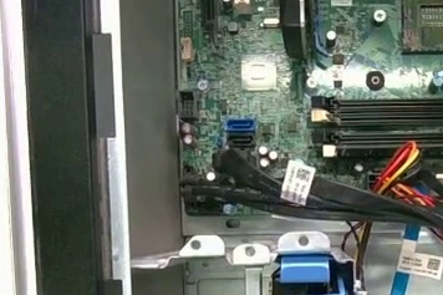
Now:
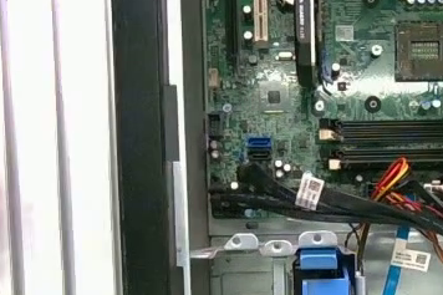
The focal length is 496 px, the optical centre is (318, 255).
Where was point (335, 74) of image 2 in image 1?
[330, 44]
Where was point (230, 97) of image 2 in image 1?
[207, 72]
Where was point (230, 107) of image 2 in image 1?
[207, 84]
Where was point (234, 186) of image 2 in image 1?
[211, 177]
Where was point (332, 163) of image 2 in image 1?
[327, 150]
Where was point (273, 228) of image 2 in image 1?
[257, 227]
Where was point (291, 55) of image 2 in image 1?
[278, 20]
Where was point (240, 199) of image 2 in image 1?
[215, 192]
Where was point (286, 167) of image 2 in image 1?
[273, 154]
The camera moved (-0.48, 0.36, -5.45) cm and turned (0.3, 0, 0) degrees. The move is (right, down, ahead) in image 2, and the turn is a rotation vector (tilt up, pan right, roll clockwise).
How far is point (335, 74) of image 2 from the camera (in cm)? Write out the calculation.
In image 1: (330, 44)
Lens distortion: small
Corrected for the turn = (330, 44) rotated by (-0.3, 0, 0) degrees = (330, 47)
Disparity in y = 47 - 74 = -27 px
Pixels from centre = 47 - 255 = -208 px
Depth = (focal length * move down - pixels from centre * move ahead) / disparity = (496 * 0.36 - (-208) * (-5.45)) / (-27) = (178.56 - 1133.6) / (-27) = -955.04 / (-27) = 35.4 cm
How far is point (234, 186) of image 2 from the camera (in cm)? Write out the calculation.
In image 1: (211, 177)
Lens distortion: small
Corrected for the turn = (211, 177) rotated by (-0.3, 0, 0) degrees = (211, 180)
Disparity in x = 211 - 234 = -23 px
Pixels from centre = 211 - 318 = -107 px
Depth = (focal length * move right - pixels from centre * move ahead) / disparity = (496 * (-0.48) - (-107) * (-5.45)) / (-23) = (-238.08 - 583.15) / (-23) = -821.23 / (-23) = 35.7 cm
